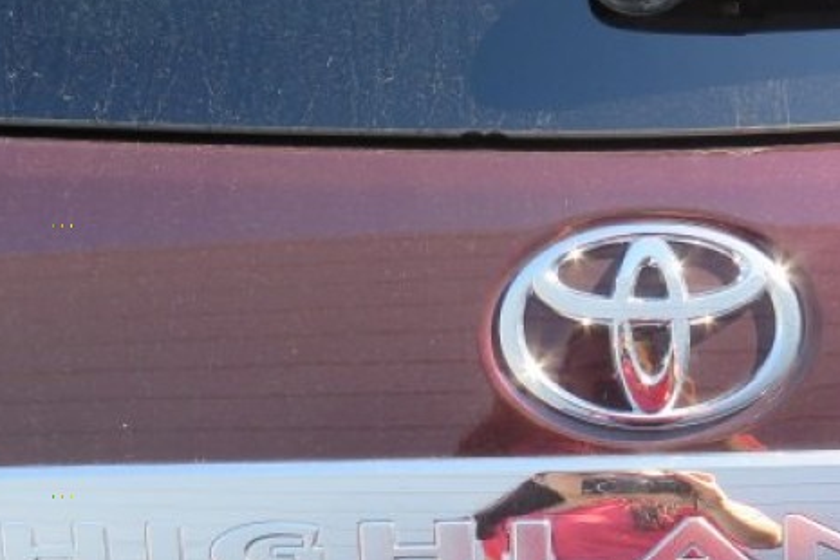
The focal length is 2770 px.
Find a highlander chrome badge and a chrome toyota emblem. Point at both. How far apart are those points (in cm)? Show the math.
Highlander chrome badge: at (644, 546), depth ≈ 128.6 cm
Chrome toyota emblem: at (645, 331), depth ≈ 127.8 cm
Difference across the image ≈ 9.9 cm
Depth difference = 128.6 − 127.8 = 0.8 cm
Total distance = √(difference across the image² + depth difference²) = √(9.9² + 0.8²) = 9.9 cm
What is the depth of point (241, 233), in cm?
130.2
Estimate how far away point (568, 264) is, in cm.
128.9
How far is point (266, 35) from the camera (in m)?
1.349
